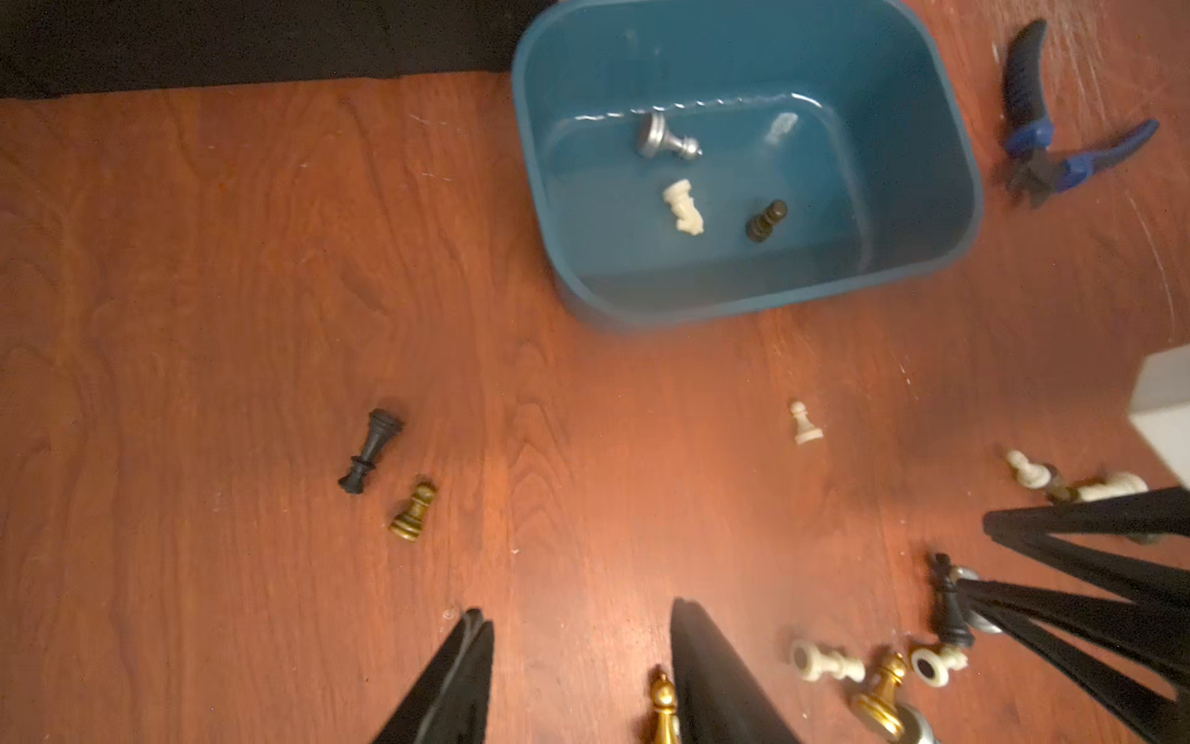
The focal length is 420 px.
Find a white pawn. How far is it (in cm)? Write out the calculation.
Pixel: (845, 668)
Edge pixels: (791, 655), (863, 680)
Apparent size = sqrt((863 - 791)**2 + (680 - 655)**2) = 76 px
True size ~ 4.3 cm
Distance from the camera = focal length * true size / apparent size = 420 * 4.3 / 76 = 23.8 cm
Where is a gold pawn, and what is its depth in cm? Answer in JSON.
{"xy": [406, 525], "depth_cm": 21.4}
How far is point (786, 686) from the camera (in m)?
0.246
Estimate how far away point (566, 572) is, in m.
0.236
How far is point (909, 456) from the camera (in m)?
0.275
